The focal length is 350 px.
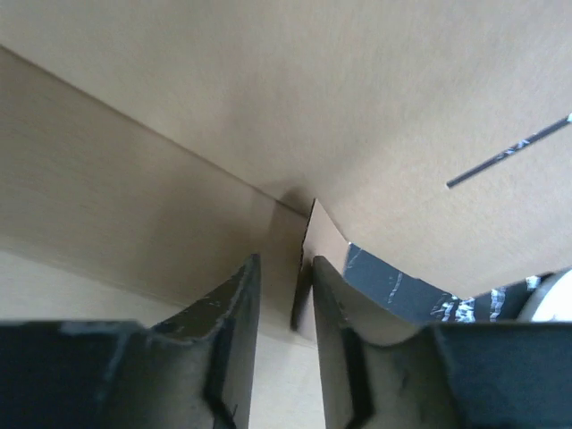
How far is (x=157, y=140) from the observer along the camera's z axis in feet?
0.457

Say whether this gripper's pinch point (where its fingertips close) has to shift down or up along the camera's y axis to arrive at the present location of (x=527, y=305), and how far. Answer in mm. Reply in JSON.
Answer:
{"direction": "down", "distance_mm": 56}

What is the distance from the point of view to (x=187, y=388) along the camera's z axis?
0.053 m

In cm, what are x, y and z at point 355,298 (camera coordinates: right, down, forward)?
(1.8, 2.2, 9.7)

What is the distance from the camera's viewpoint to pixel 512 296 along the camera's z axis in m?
0.293

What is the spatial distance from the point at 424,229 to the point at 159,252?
0.409 feet

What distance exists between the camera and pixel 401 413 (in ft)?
0.151

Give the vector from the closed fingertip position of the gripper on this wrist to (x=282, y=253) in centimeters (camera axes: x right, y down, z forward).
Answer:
(-0.1, -0.2, 2.1)

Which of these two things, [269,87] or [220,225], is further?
[220,225]

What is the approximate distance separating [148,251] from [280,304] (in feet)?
0.214

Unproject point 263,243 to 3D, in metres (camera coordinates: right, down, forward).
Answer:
(-0.012, 0.012, 0.166)

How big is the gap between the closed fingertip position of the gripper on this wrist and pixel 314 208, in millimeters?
29

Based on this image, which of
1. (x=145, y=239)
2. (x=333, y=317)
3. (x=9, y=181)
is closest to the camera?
(x=333, y=317)

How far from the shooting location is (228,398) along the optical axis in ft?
0.257

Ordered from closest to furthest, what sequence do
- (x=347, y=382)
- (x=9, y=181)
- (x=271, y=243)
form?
1. (x=347, y=382)
2. (x=9, y=181)
3. (x=271, y=243)

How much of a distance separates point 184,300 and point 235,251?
30 millimetres

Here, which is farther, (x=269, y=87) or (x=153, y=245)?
(x=153, y=245)

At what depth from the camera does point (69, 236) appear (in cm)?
12.4

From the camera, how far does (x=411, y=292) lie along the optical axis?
22.8 centimetres

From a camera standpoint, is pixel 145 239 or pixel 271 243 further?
pixel 271 243

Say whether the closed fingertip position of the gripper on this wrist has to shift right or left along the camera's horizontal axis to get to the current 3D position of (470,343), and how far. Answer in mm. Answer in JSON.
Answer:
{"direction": "right", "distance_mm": 19}

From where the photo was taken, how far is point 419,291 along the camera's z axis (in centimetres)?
23.1

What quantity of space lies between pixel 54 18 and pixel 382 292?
199 mm

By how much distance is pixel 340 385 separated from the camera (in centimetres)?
7.6

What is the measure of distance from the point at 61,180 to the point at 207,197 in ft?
0.176

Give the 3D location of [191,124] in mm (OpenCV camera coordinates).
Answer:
(-37, -36, 134)

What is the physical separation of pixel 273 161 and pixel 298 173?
12 mm
